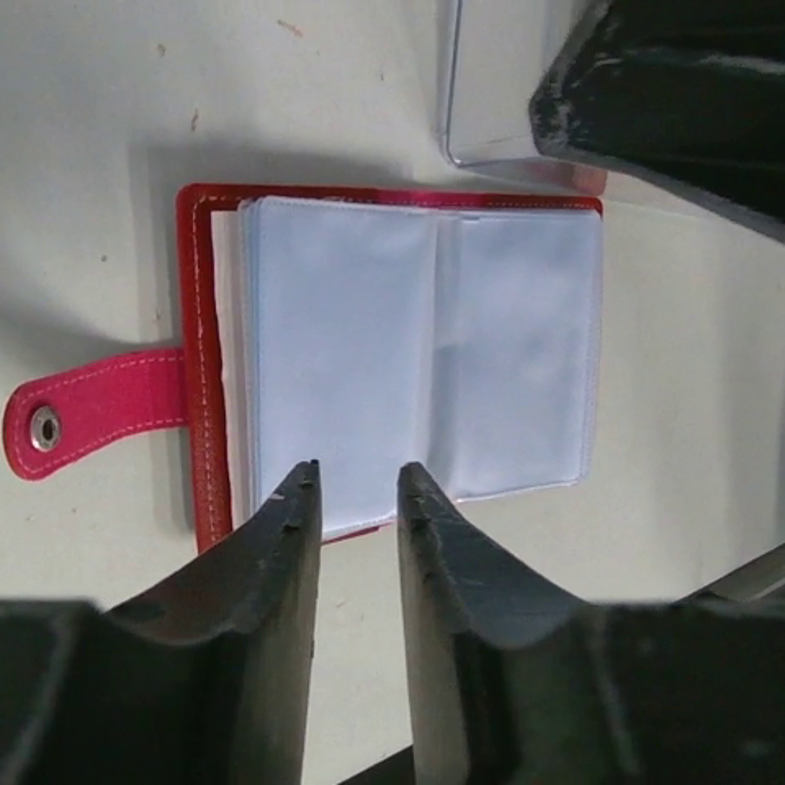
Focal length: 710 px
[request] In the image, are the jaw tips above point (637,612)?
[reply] yep
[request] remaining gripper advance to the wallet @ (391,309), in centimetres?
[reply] 7.1 centimetres
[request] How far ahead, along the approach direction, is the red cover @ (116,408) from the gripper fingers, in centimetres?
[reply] 3.2 centimetres
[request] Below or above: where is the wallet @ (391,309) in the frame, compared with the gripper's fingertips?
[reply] above
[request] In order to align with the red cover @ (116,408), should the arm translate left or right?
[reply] left
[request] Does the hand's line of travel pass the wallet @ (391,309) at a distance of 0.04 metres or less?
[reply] yep
